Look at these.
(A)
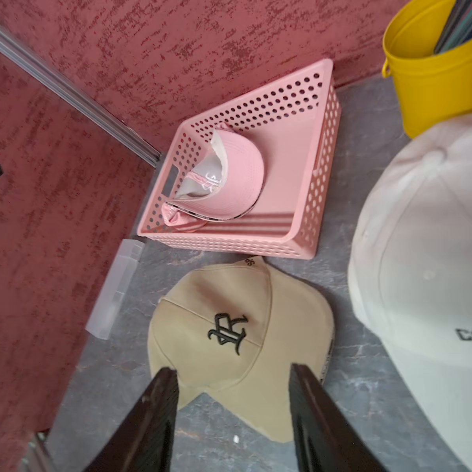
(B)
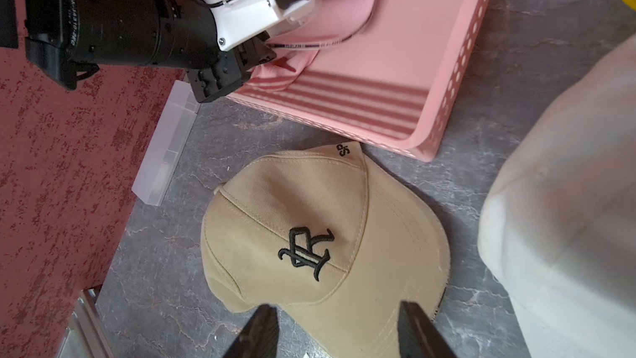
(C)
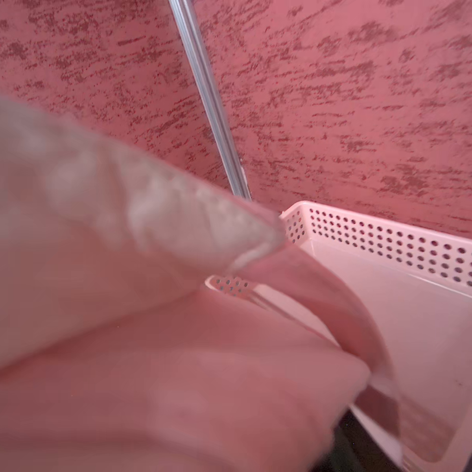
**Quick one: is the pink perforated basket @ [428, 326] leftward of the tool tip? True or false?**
False.

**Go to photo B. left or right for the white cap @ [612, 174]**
Right.

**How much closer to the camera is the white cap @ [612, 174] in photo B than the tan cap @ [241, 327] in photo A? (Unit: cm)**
19 centimetres.

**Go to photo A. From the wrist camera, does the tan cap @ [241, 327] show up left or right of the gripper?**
Right.

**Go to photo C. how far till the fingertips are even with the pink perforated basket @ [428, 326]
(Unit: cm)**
19 centimetres.

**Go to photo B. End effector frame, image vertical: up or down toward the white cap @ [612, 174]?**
Up.

